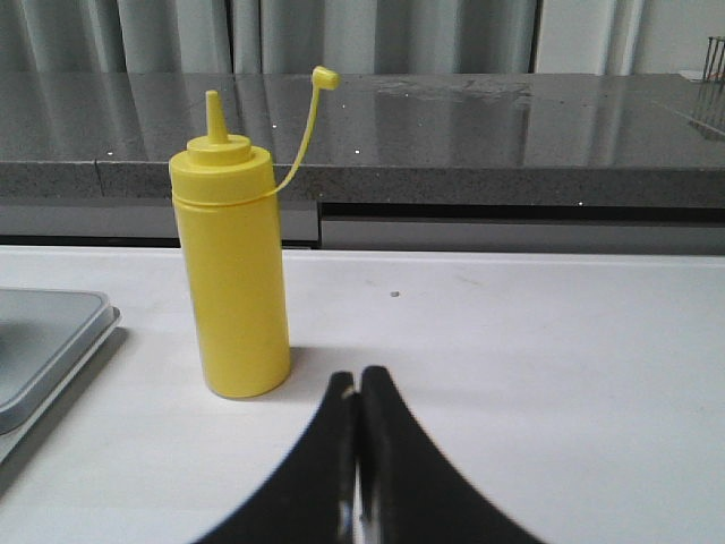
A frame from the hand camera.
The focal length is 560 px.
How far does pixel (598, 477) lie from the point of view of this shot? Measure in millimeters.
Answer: Around 323 mm.
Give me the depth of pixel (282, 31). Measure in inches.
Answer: Around 43.3 in.
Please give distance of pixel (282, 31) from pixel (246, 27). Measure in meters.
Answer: Around 0.070 m.
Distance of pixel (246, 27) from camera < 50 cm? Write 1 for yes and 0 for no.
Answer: 0
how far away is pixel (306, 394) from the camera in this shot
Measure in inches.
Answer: Around 15.4 in.
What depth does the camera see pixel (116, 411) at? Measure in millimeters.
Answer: Around 378 mm.
